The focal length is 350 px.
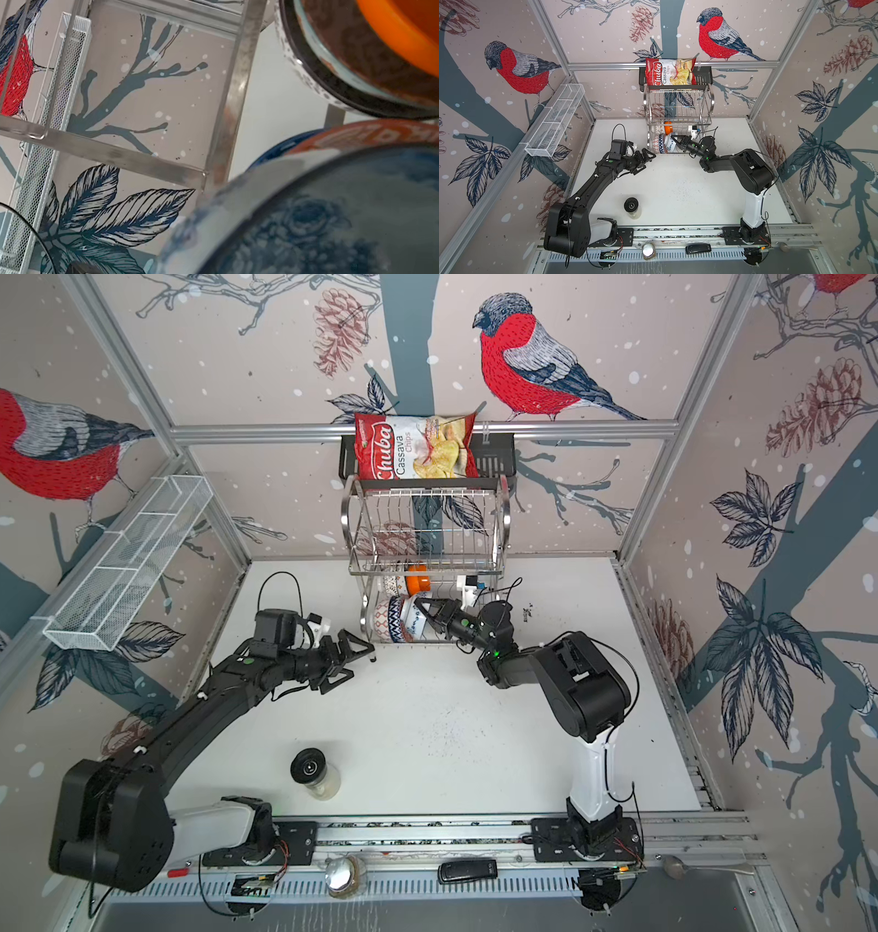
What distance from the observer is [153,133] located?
2.284 ft

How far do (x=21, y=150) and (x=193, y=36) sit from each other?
0.413 m

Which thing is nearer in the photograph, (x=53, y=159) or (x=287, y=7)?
(x=287, y=7)

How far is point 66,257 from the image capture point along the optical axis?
2.080 feet

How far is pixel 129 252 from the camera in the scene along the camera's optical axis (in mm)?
670

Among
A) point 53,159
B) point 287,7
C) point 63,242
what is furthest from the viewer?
point 63,242

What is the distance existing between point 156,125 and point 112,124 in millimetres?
90

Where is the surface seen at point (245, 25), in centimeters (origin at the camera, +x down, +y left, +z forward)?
(-6.8, -1.4, 23.1)

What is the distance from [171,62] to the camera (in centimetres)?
71.4

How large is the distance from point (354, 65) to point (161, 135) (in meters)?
0.572

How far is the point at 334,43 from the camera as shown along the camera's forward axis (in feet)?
0.514

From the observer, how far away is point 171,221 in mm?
697

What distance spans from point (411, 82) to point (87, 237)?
0.628 m

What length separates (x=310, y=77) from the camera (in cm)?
18.3

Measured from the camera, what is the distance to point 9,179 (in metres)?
0.609

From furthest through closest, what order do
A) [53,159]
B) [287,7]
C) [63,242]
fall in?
[63,242], [53,159], [287,7]

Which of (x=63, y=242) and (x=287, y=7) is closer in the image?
(x=287, y=7)

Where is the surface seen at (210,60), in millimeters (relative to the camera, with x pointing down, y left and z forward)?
(-149, 24, 737)

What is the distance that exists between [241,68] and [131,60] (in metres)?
0.511

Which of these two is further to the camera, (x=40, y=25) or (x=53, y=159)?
(x=40, y=25)

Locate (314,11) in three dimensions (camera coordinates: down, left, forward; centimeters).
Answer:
(-4.9, -3.7, 15.7)

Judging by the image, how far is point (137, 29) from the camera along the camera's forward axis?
69.6cm

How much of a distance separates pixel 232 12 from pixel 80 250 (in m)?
0.535
